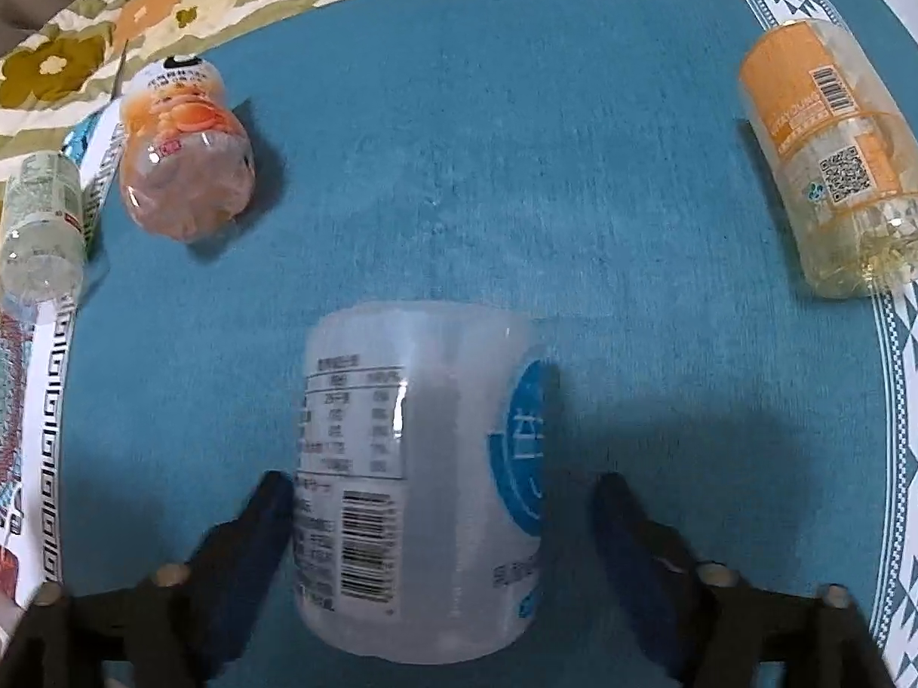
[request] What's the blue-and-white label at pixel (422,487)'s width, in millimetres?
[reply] About 55 mm.
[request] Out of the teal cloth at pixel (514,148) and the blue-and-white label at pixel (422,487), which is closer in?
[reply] The blue-and-white label.
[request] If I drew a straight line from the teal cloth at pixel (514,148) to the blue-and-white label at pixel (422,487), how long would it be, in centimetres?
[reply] About 13.2 cm.
